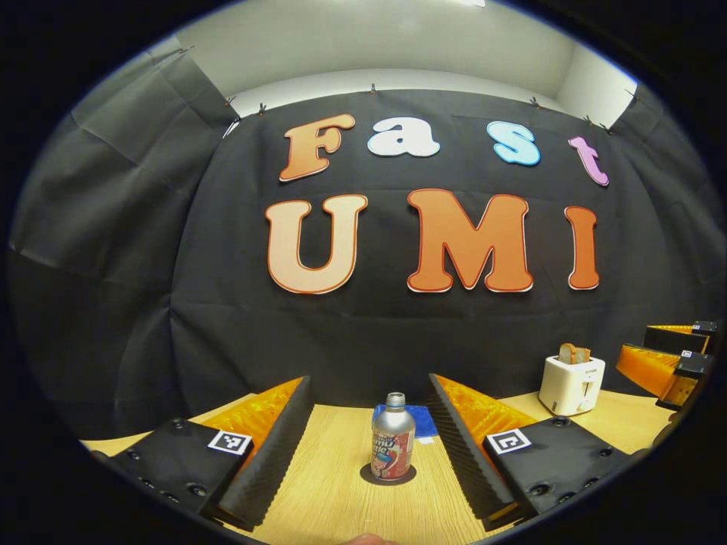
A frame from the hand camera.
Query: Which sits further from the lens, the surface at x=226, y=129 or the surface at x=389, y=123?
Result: the surface at x=226, y=129
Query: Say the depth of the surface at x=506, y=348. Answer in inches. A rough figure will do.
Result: 21 inches
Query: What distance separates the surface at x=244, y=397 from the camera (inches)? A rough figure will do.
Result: 23 inches
